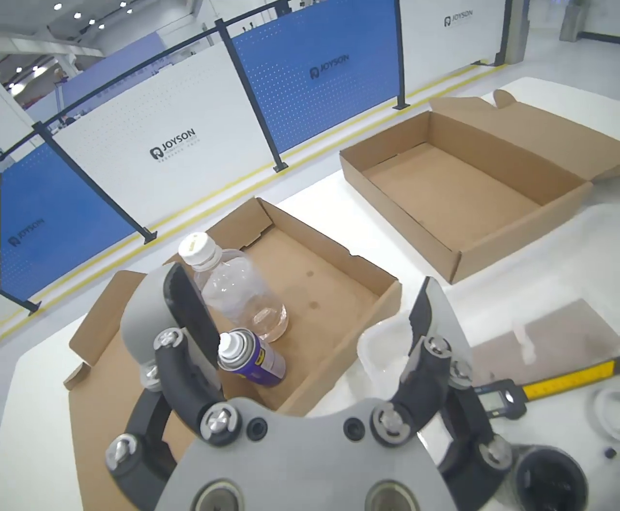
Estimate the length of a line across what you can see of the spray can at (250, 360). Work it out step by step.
Actual span ≈ 4.1 cm
Opposite edges: (244, 377), (260, 338)
Span in pixels = √((260 - 244)² + (377 - 338)²) = 42 px
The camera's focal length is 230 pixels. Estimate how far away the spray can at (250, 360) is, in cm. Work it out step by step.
Depth = focal length · actual span / span in pixels = 230 · 4.1 / 42 = 22.5 cm
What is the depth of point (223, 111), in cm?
188.2
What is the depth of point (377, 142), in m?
0.470
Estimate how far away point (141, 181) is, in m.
1.968
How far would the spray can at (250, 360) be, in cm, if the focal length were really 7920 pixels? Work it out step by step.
Depth = focal length · actual span / span in pixels = 7920 · 4.1 / 42 = 773.1 cm
